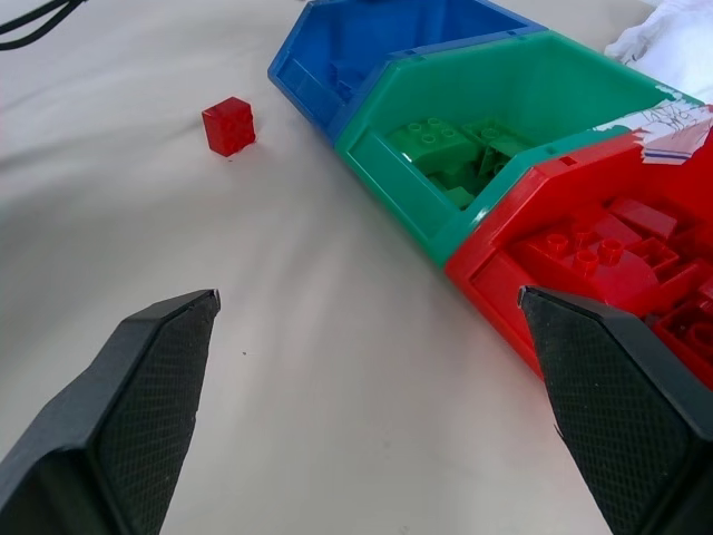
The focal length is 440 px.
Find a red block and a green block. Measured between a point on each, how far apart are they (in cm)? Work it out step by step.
Red block: pixel (228, 119), depth ~ 31.6 cm
Green block: pixel (538, 88), depth ~ 32.2 cm
Difference across the image ~ 22.7 cm
Depth difference = 32.2 - 31.6 = 0.6 cm
Straight-line distance = sqrt(difference across the image**2 + depth difference**2) = sqrt(22.7**2 + 0.6**2) = 22.7 cm
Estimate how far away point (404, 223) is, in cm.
24.6
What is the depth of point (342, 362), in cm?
22.6
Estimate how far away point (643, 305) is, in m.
0.19
